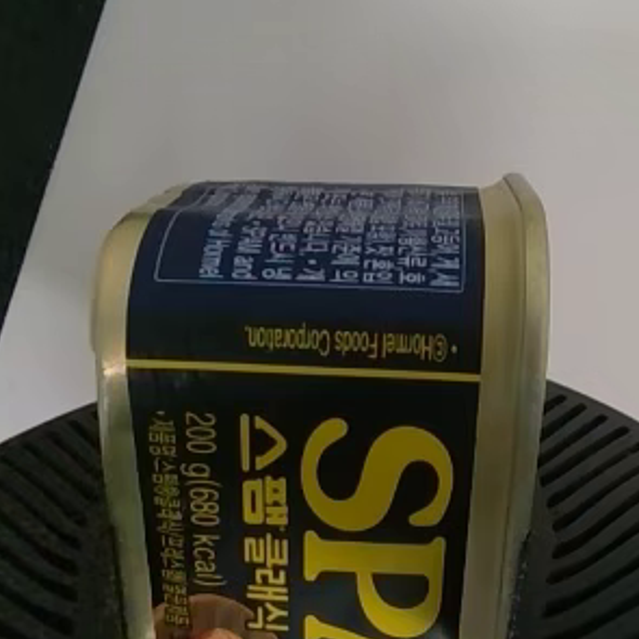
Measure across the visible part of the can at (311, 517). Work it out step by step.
Real size ≈ 4.5 cm
Opposite edges: (111, 517), (527, 517)
Size in the image = 527 - 111 = 416 px
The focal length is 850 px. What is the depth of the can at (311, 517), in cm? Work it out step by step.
Depth = focal length × real size / size in the image = 850 × 4.5 / 416 = 9.2 cm
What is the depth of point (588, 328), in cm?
20.6
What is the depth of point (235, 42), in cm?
17.1
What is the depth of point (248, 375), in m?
0.087
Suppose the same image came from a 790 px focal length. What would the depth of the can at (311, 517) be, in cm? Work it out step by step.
Depth = focal length × real size / size in the image = 790 × 4.5 / 416 = 8.5 cm
